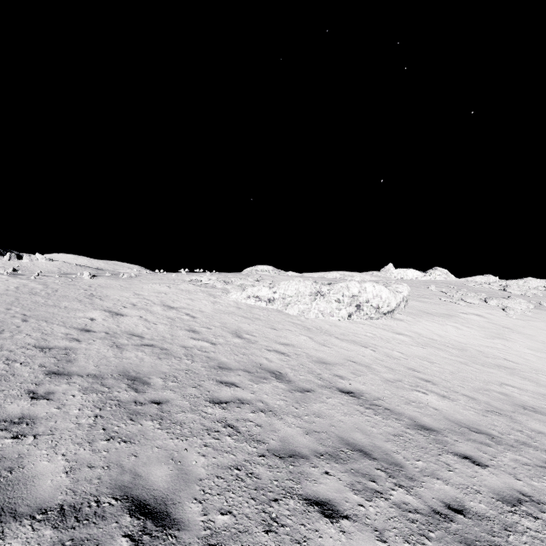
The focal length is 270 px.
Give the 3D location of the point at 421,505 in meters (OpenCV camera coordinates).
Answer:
(2.37, 3.70, 4.34)

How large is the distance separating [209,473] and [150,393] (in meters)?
2.90

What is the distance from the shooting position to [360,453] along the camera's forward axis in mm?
5406

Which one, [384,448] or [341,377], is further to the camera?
[341,377]

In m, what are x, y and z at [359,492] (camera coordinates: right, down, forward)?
(1.38, 3.50, 4.35)

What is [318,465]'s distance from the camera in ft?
15.8

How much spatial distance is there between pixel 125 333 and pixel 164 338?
4.93ft

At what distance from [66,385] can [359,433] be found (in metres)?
6.68

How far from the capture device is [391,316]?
19.1m

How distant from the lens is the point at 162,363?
8.27 meters

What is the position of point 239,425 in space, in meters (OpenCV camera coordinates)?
(-0.70, 3.17, 5.68)

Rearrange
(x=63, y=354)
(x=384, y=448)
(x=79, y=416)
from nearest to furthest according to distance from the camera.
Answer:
(x=79, y=416) < (x=384, y=448) < (x=63, y=354)

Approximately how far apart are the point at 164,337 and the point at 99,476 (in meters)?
7.36

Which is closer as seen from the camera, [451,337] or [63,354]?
[63,354]

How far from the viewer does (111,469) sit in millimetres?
3938

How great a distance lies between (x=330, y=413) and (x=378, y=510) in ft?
9.27

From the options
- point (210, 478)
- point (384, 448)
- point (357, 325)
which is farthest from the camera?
point (357, 325)

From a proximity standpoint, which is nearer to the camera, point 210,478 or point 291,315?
point 210,478

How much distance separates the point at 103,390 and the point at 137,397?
801 mm

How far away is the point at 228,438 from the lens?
5188 millimetres

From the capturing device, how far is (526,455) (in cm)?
656

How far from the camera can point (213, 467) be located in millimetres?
4328

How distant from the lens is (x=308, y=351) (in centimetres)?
1175
